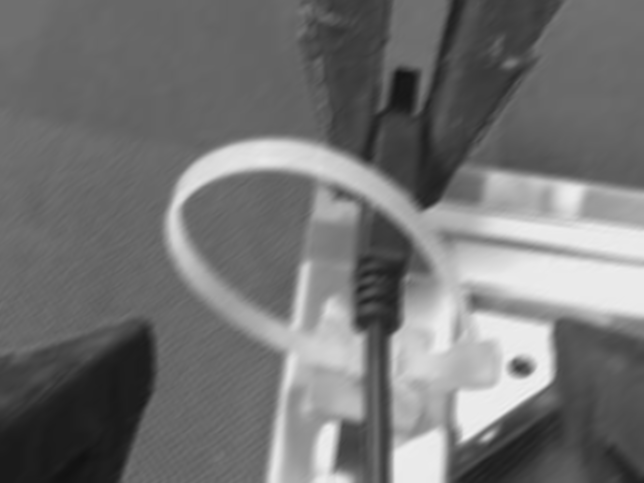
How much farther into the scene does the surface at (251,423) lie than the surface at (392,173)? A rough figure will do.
5 cm
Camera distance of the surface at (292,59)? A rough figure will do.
26 cm
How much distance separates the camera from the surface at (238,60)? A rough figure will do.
26 cm
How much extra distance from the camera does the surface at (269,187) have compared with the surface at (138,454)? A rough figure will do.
3 cm
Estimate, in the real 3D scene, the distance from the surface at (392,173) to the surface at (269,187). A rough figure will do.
8 cm
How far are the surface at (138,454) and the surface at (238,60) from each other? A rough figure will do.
9 cm
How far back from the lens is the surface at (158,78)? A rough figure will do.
26 cm
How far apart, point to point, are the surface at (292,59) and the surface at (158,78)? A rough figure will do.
3 cm
